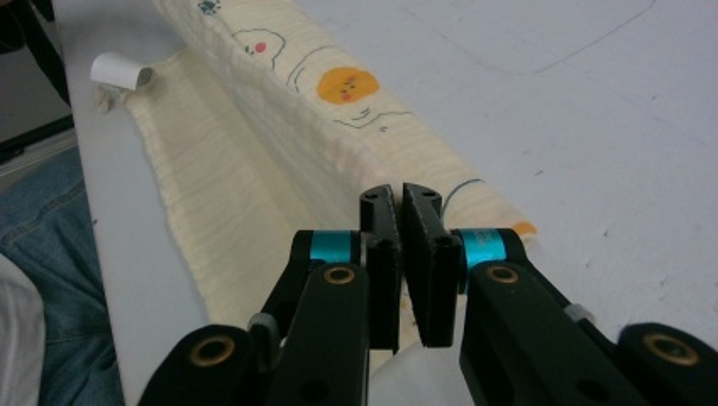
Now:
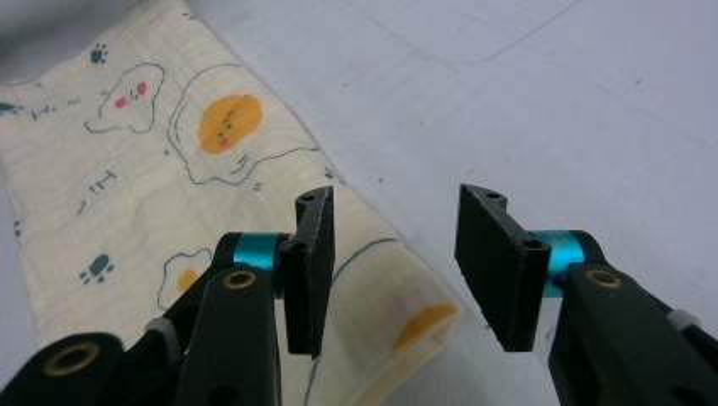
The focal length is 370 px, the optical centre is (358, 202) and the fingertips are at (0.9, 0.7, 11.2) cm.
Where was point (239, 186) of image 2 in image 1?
[362, 129]
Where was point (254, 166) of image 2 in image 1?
[378, 116]
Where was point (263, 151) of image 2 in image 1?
[386, 107]
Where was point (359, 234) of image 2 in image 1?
[459, 174]
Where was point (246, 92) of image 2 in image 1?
[363, 69]
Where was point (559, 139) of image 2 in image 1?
[594, 134]
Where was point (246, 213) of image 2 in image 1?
[371, 147]
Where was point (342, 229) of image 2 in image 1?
[446, 172]
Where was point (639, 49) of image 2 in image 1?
[655, 73]
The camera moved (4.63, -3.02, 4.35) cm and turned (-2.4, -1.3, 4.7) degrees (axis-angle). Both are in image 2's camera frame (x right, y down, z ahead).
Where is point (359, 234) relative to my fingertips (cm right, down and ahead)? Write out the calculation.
In image 1: (459, 174)
Lens distortion: small
Corrected for the turn = (459, 174) rotated by (2.4, 1.3, -4.7) degrees = (465, 150)
Shift in x = 465 - 359 = 106 px
Pixels from centre = 465 - 358 = 107 px
Depth = (focal length × move right - pixels from centre × move ahead) / shift = (370 × 4.63 - 107 × 4.35) / 106 = (1713.1 - 465.45) / 106 = 1247.65 / 106 = 11.8 cm
Right of the camera = (x - centre x) × depth / focal length = (359 - 358) × 11.8 / 370 = 0.0 cm
Down from the camera = (y - centre y) × depth / focal length = (234 - 202) × 11.8 / 370 = 1.0 cm
Offset = (right, down, depth) - fingertips = (0.0, 1.0, 11.8) - (0.9, 0.7, 11.2) = (-0.9, 0.3, 0.6) cm
Would closing now pinch that exact spot? yes
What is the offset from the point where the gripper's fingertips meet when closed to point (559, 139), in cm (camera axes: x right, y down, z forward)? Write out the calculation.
In image 1: (594, 134)
Lens distortion: small
Corrected for the turn = (594, 134) rotated by (2.4, 1.3, -4.7) degrees = (601, 97)
Shift in x = 601 - 559 = 42 px
Pixels from centre = 601 - 358 = 243 px
Depth = (focal length × move right - pixels from centre × move ahead) / shift = (370 × 4.63 - 243 × 4.35) / 42 = (1713.1 - 1057.05) / 42 = 656.05 / 42 = 15.6 cm
Right of the camera = (x - centre x) × depth / focal length = (559 - 358) × 15.6 / 370 = 8.5 cm
Down from the camera = (y - centre y) × depth / focal length = (139 - 202) × 15.6 / 370 = -2.7 cm
Offset = (right, down, depth) - fingertips = (8.5, -2.7, 15.6) - (0.9, 0.7, 11.2) = (7.6, -3.4, 4.4) cm
Would closing now pinch that exact spot? no
